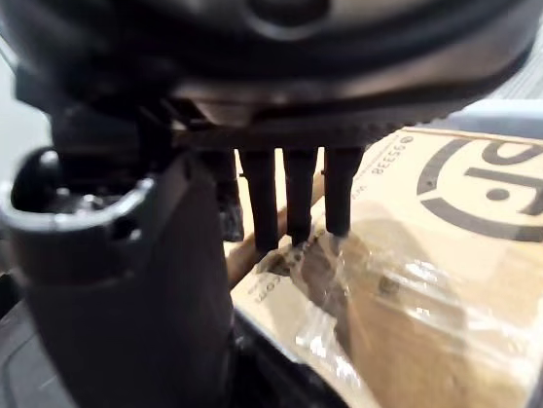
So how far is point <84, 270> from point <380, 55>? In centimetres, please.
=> 5.4 centimetres
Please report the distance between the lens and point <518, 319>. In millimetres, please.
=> 109 millimetres
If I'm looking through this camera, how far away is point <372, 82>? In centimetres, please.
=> 5.0 centimetres
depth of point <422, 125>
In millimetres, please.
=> 230 millimetres
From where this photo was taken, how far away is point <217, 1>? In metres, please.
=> 0.043 metres
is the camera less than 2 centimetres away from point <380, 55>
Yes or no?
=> No
